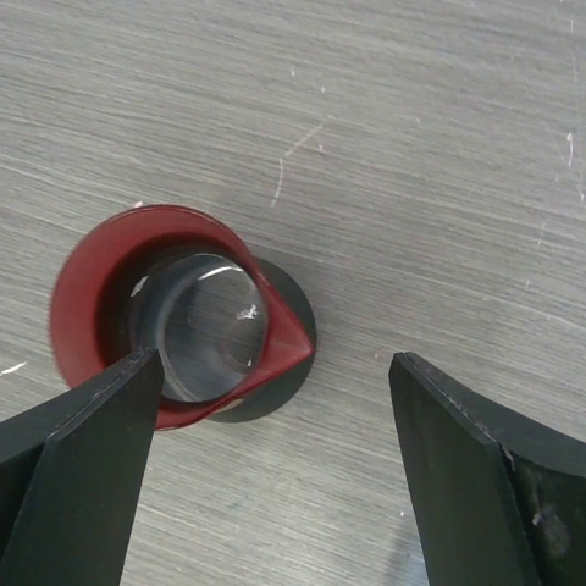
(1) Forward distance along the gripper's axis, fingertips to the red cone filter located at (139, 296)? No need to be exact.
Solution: 0.06m
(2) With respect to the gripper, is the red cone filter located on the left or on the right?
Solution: left
